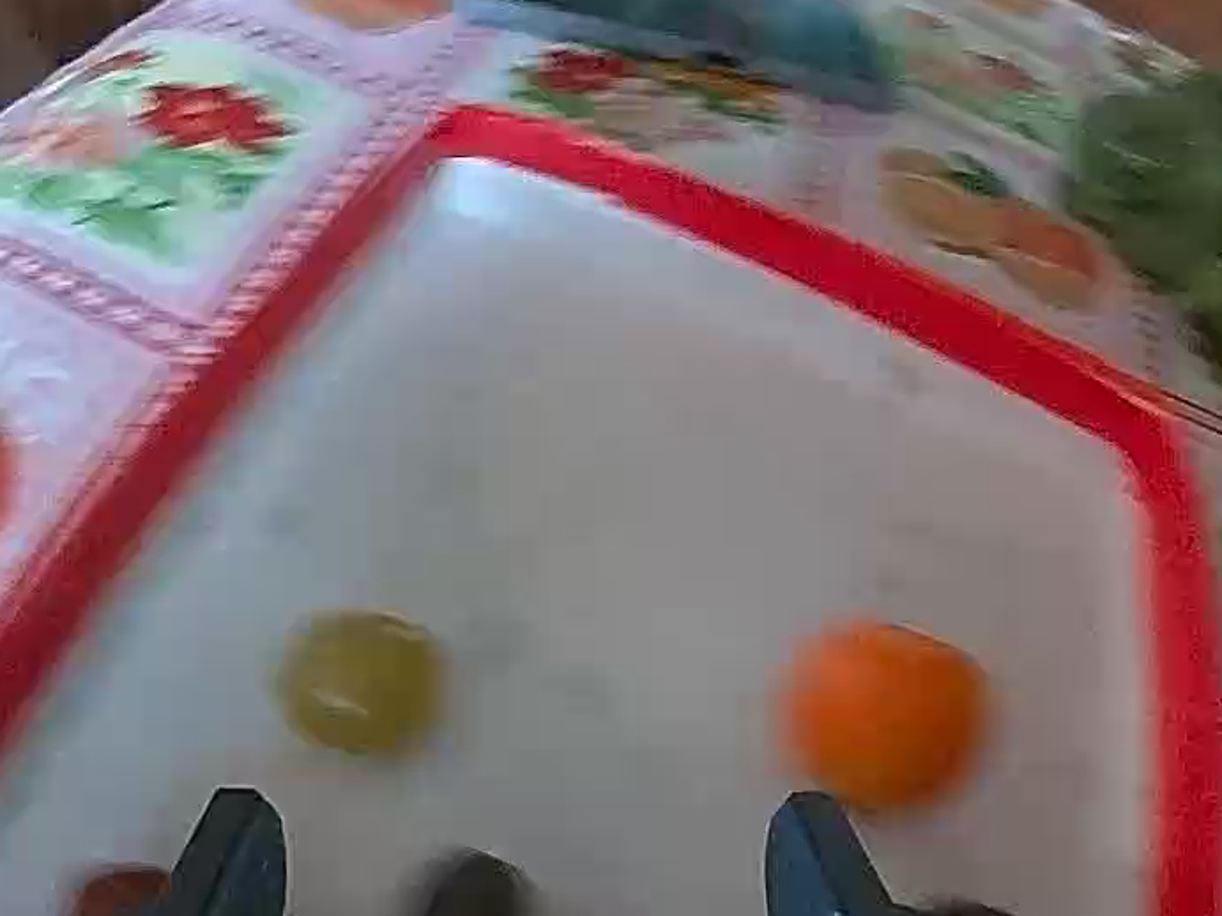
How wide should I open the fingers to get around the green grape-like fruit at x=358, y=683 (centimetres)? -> roughly 2.6 centimetres
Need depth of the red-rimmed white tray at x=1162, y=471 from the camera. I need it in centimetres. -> It's about 23.6 centimetres away.
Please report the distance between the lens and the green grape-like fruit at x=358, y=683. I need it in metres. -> Close to 0.169 metres.
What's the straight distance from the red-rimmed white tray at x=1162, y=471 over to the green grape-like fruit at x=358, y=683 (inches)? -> Best guess: 7.8 inches.
